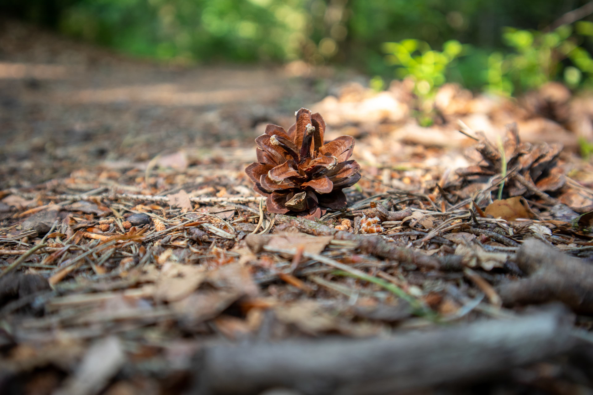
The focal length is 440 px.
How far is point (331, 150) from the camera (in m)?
0.195
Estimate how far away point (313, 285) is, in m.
0.154
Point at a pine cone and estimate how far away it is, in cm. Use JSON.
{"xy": [303, 167], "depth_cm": 19.3}
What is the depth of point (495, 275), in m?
0.158
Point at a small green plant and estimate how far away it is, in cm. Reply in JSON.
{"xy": [422, 63], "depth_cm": 37.0}
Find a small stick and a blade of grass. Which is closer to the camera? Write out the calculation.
Small stick: pixel (494, 236), depth ≈ 18.0 cm
Blade of grass: pixel (503, 167), depth ≈ 21.5 cm
Comparison: 18.0 < 21.5
Answer: small stick
